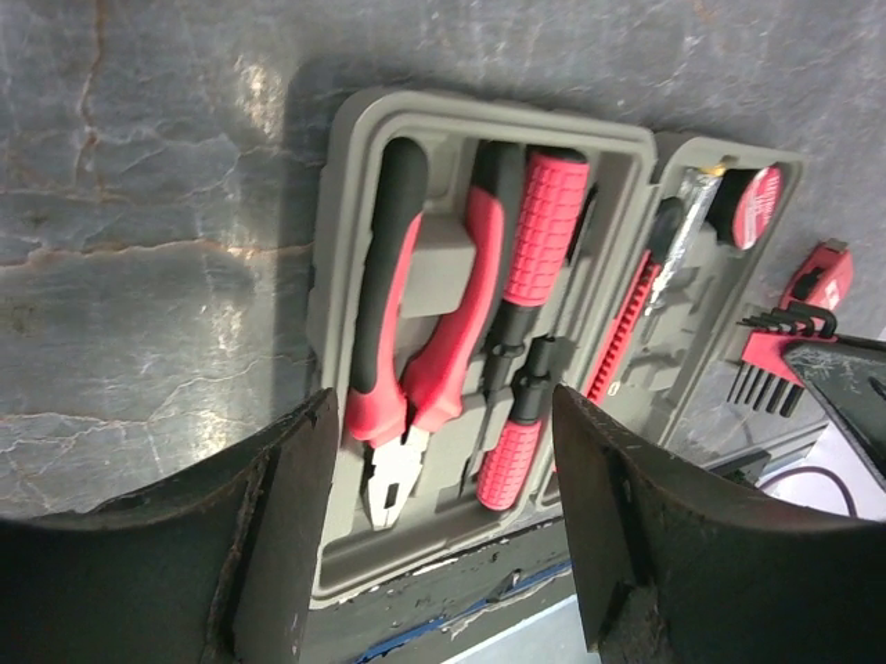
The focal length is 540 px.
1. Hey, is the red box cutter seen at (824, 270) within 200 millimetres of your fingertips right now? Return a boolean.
False
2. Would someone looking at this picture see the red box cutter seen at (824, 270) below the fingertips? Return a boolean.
False
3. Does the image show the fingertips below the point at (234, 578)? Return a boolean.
False
